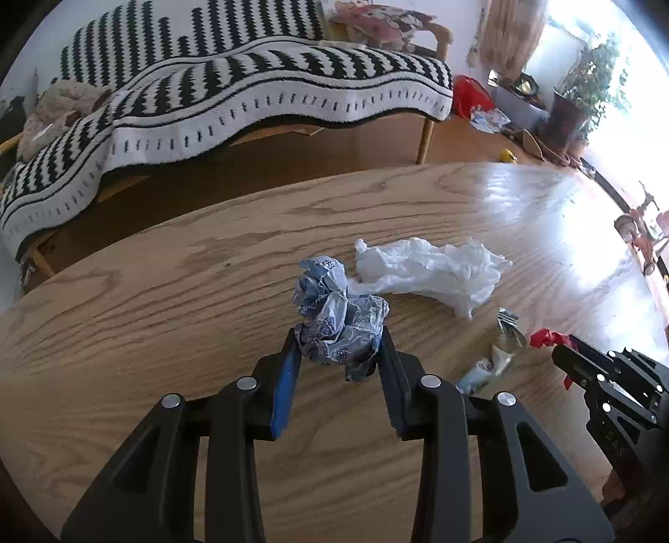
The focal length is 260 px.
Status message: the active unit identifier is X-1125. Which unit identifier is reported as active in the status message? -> The active unit identifier is X-1125.
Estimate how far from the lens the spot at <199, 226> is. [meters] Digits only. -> 0.19
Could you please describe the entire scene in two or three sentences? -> The view looks over a rounded wooden table on which a crumpled white tissue and a shiny wrapper lie, while a black gripper holds a wad of printed paper in the foreground. A second black gripper with red material on it is visible at the right. In the background are a wooden-framed seat covered with a black-and-white blanket, a potted plant and a bright window.
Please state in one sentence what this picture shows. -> A black gripper holds a crumpled piece of printed paper above a wooden table, with other litter on the table and a seat draped in a patterned blanket behind it.
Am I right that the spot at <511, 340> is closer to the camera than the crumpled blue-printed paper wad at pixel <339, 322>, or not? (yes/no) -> no
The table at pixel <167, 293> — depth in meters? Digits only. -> 0.15
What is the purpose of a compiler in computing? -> A compiler translates source code written in a programming language into another form, such as machine code, that a computer can execute.
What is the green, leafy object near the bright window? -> A potted plant.
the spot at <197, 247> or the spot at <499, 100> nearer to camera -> spot at <197, 247>
